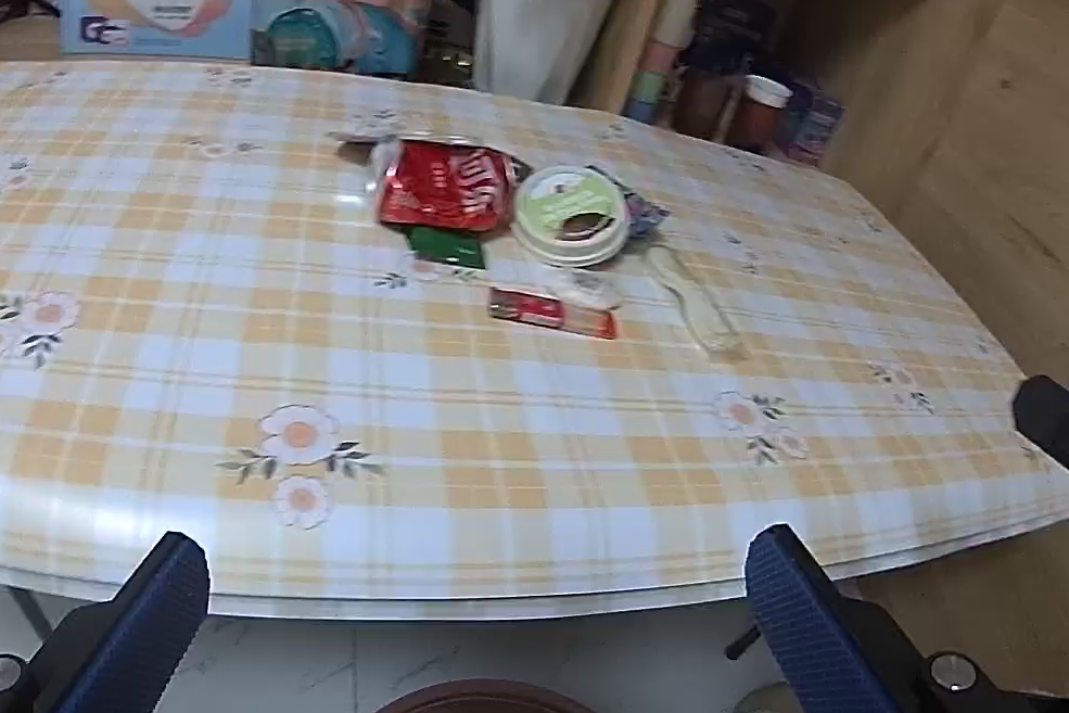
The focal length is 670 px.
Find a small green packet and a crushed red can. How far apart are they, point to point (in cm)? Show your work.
Small green packet: at (436, 244), depth ~ 45.0 cm
Crushed red can: at (424, 180), depth ~ 46.5 cm
Difference across the image ~ 5.0 cm
Depth difference = 46.5 - 45.0 = 1.5 cm
Total distance = sqrt(difference across the image**2 + depth difference**2) = sqrt(5.0**2 + 1.5**2) = 5.2 cm
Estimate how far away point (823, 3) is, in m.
0.92
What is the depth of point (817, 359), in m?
0.47
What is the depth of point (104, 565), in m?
0.25
